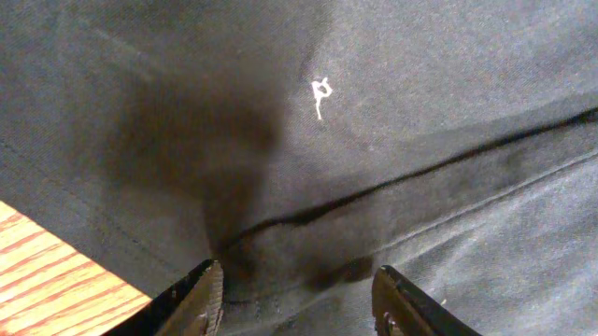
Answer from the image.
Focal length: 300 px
| the spot at (547, 266) depth (from camera) (metres) | 0.14 |
| true distance the spot at (103, 217) to the spot at (249, 169) (metres) | 0.06 |
| Euclidean the spot at (547, 266)–the spot at (89, 124) (metres) | 0.20 |
| depth to the spot at (89, 124) (metres) | 0.11 |
| range to the spot at (201, 135) (metres) | 0.11 |
| 3D dist the spot at (476, 149) to the spot at (201, 135) (metres) | 0.11 |
